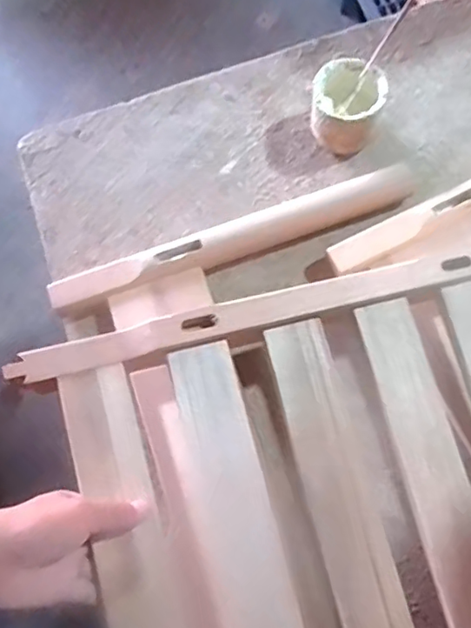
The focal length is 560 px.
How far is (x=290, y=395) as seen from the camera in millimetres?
539

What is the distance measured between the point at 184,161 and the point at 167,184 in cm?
4.0

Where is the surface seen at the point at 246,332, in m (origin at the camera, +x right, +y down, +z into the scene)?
(0.011, 0.019, 0.540)

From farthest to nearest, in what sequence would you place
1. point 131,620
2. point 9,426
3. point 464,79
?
point 9,426 → point 464,79 → point 131,620

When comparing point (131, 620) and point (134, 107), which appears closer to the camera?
point (131, 620)

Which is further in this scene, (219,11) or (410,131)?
(219,11)

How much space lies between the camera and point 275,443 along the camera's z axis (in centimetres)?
65.3

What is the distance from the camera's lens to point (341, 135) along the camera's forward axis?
0.71 meters

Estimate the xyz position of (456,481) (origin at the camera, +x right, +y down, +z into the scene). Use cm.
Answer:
(21.5, 16.3, 52.4)

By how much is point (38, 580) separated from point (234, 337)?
0.865 feet

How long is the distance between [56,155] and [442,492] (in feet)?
2.13

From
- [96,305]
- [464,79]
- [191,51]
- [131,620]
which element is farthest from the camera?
[191,51]

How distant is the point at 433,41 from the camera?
2.623ft

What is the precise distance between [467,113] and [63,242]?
1.866 ft

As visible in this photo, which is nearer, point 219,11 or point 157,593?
point 157,593

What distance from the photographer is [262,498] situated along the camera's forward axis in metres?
0.52

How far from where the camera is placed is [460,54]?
0.79 meters

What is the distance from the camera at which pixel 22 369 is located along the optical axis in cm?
51.5

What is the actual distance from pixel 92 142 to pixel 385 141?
0.40 m

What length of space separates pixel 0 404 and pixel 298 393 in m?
1.11

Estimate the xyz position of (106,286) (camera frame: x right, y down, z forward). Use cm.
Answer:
(-15.4, -3.2, 68.7)

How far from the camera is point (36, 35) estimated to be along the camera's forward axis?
1.77m

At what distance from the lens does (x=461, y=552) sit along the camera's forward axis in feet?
1.68
